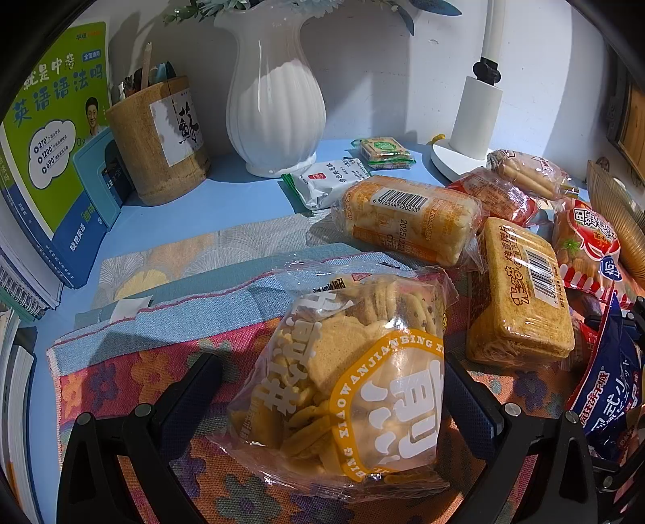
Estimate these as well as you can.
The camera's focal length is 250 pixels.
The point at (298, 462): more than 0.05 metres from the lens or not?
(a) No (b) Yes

b

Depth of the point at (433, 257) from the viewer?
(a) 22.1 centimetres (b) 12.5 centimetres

b

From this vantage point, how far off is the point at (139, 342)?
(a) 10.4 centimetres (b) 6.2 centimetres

a

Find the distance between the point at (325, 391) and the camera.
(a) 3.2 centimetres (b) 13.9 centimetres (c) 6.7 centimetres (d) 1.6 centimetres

c

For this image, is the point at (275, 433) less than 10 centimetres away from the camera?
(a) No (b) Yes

b

